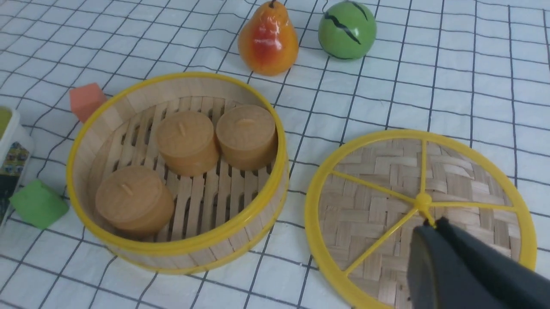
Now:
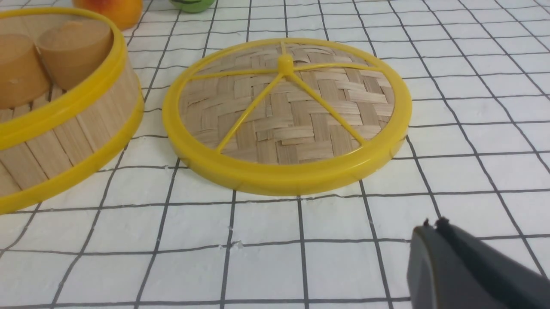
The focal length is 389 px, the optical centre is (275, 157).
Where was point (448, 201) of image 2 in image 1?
out of view
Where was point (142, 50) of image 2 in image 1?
[291, 107]
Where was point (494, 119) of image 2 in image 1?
out of view
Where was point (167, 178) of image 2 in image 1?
[301, 277]
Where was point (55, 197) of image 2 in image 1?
[218, 268]
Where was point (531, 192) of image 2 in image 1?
out of view
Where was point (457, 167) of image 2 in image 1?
out of view
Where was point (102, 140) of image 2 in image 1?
[256, 232]
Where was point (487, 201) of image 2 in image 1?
out of view
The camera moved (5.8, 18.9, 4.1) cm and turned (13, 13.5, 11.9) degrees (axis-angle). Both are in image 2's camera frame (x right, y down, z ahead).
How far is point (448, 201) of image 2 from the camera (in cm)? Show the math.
In image 1: out of view, so can't triangulate
Depth: about 27.8 cm
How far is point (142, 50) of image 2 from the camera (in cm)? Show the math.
In image 1: (291, 107)
Lens distortion: small
Corrected for the turn = (291, 107) rotated by (-13, -13.5, -11.9) degrees = (197, 203)
Disparity in y = 203 - 50 = 153 px
Pixels from centre = 203 - 157 = 46 px
Depth = (focal length * move down - pixels from centre * move ahead) / disparity = (389 * 18.9 - 46 * 4.1) / 153 = (7352.1 - 188.6) / 153 = 7163.5 / 153 = 46.8 cm
